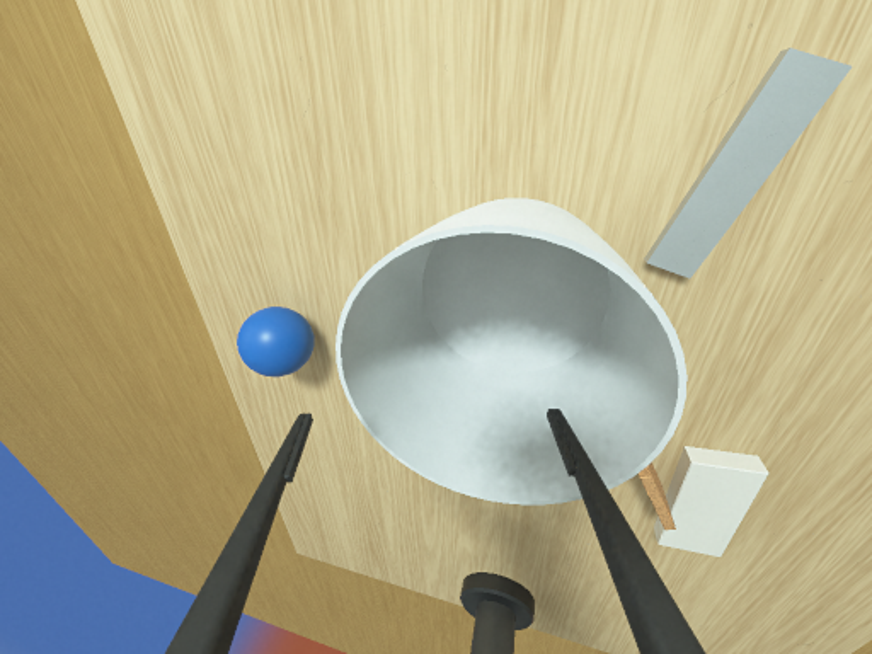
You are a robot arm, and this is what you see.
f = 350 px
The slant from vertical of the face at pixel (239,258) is 90°.
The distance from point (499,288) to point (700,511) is 23.3 centimetres.
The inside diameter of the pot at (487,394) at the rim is 14.0 centimetres.
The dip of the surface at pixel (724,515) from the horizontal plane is 0°.
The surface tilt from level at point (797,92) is 0°.
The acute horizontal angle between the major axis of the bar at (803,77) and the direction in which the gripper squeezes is 74°.
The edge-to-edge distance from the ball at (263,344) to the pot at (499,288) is 8.9 centimetres.
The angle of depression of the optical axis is 56°.
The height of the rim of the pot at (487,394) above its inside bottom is 10.1 centimetres.
